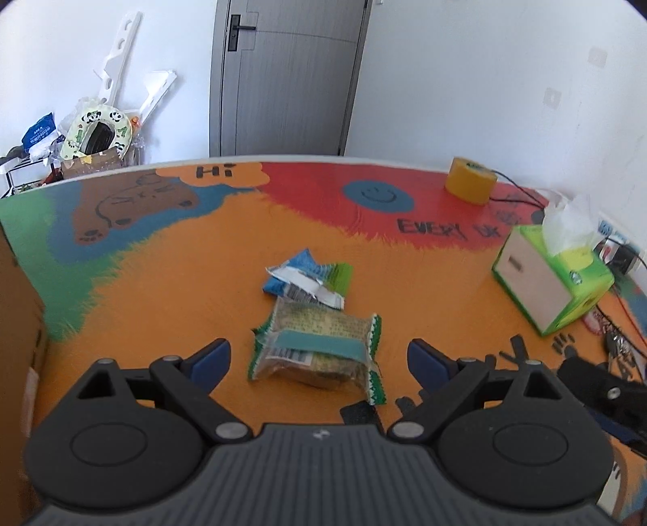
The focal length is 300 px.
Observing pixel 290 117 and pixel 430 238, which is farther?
pixel 290 117

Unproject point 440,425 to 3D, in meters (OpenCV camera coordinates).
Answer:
(0.029, 0.037, 0.062)

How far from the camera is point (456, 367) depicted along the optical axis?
0.331 ft

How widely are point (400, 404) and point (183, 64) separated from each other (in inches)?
70.79

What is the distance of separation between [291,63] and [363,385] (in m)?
1.786

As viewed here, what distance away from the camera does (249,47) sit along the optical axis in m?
1.289

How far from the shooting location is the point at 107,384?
2.96 inches

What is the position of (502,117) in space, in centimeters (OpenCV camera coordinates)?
(54.6, -46.1, 69.7)

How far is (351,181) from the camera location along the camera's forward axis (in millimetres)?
394

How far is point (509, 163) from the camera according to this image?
2.338 feet

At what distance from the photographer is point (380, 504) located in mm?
39

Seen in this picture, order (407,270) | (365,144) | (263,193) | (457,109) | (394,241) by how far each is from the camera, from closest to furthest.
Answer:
(407,270) < (394,241) < (263,193) < (457,109) < (365,144)

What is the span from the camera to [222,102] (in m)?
1.465

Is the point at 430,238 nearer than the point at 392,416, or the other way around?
the point at 392,416

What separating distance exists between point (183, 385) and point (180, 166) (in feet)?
1.270

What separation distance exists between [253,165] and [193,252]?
20.1cm

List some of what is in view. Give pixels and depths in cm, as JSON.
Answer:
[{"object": "green-edged snack packet", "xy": [318, 350], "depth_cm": 16.1}]

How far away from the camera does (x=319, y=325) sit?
17.6 centimetres
